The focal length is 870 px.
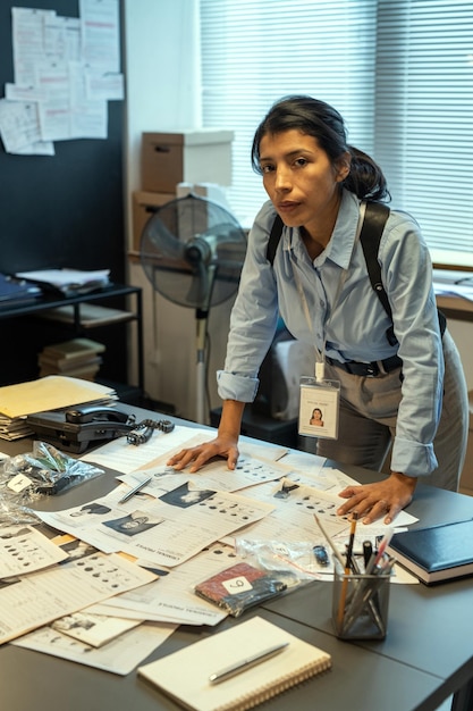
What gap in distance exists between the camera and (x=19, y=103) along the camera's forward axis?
347 centimetres

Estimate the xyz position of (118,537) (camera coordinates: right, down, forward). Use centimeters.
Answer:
(-21, 33, 157)

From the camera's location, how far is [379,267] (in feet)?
5.93

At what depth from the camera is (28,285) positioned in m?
3.38

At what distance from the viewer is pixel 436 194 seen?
11.5 ft

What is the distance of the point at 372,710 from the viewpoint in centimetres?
112

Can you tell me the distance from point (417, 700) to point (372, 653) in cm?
12

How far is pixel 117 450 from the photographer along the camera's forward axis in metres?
2.03

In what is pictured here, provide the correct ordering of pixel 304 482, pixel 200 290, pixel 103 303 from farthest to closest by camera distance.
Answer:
pixel 103 303 > pixel 200 290 > pixel 304 482

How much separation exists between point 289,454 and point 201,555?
0.52 metres

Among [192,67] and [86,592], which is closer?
[86,592]

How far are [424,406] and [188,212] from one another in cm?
189

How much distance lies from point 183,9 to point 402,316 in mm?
2856

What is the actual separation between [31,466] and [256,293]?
2.09 ft

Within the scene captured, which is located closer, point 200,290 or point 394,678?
point 394,678

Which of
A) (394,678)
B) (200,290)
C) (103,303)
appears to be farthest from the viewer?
(103,303)

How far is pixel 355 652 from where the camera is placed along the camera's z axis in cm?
125

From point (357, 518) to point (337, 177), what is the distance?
0.71 metres

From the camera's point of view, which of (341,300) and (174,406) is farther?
(174,406)

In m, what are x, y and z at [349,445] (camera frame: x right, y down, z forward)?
(0.28, 0.22, 2.14)

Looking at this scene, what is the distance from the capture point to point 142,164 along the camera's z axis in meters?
4.05

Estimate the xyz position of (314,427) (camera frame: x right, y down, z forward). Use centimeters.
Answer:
(17, 16, 192)

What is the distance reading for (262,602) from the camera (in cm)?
137
